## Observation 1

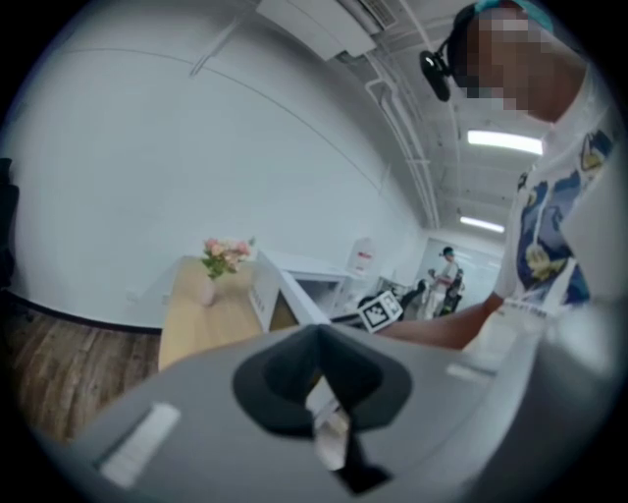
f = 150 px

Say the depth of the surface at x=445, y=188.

3.40 metres

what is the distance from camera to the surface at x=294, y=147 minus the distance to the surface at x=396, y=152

-1.22 metres

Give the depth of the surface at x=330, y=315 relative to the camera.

0.69 metres

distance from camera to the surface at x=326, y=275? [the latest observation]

0.58 metres

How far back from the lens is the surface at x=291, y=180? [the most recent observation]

1.28 metres

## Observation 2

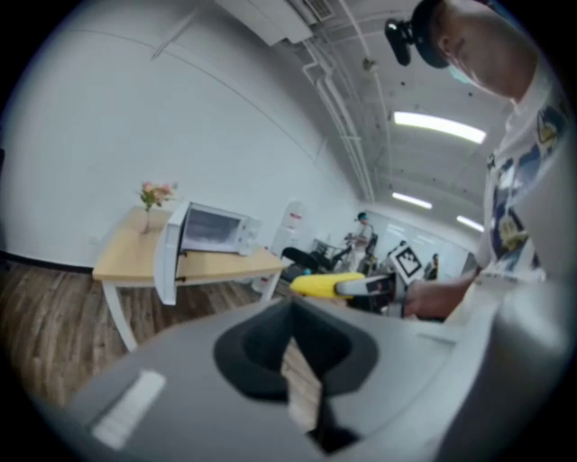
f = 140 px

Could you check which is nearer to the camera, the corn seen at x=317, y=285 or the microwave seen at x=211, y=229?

The corn

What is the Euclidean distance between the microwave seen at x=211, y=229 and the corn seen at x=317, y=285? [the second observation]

0.72 metres

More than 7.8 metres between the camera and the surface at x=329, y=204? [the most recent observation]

No

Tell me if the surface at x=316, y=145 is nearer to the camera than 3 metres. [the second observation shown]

Yes

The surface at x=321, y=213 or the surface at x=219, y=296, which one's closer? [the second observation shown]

The surface at x=219, y=296

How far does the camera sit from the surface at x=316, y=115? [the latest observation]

2.02 metres

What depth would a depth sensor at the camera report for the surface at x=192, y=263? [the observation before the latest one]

0.77 metres

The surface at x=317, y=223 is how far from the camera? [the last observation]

3.21 metres

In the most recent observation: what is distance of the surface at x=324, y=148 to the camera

2.47 metres

